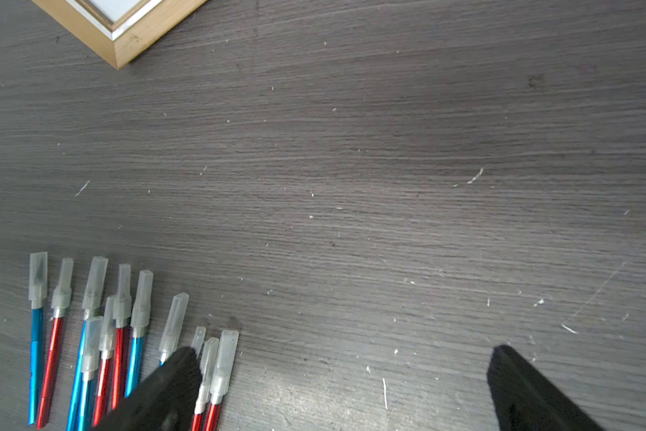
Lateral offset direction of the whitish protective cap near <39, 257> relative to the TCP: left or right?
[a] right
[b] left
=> b
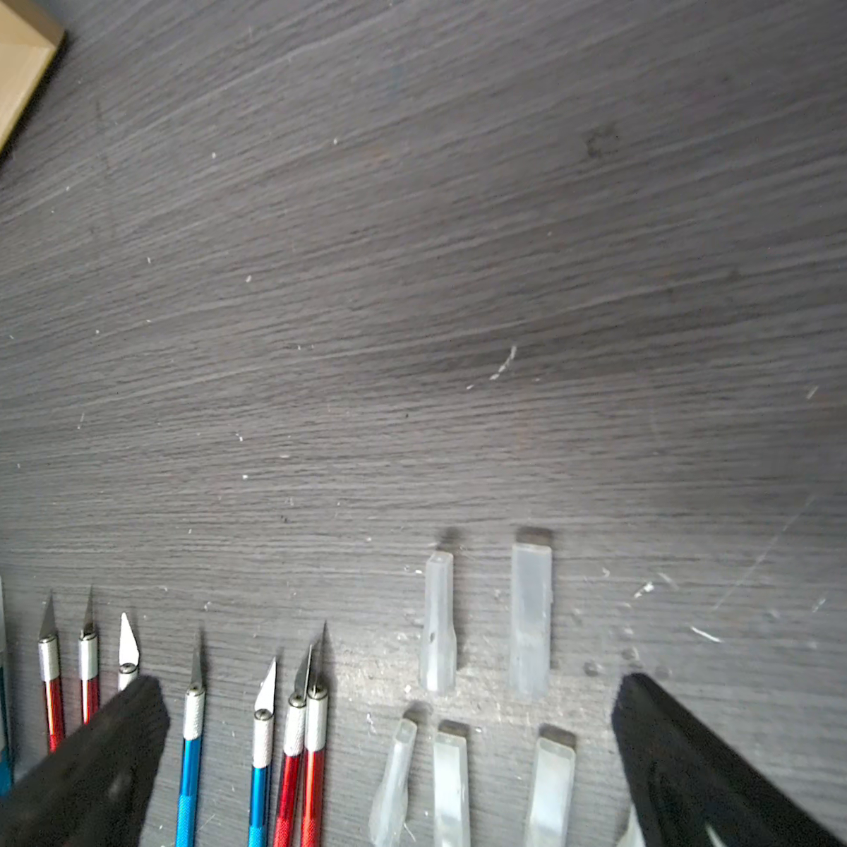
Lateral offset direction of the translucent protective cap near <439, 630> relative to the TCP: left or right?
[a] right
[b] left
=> a
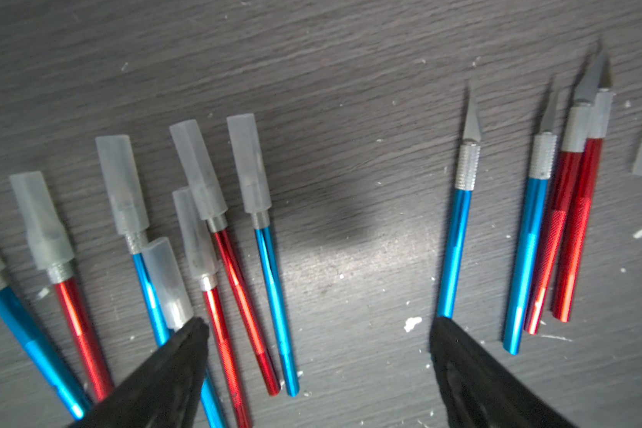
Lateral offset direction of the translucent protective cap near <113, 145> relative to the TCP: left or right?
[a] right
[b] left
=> b
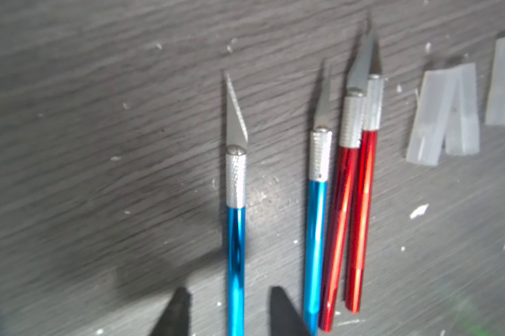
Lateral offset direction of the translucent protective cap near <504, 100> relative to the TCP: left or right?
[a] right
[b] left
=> a
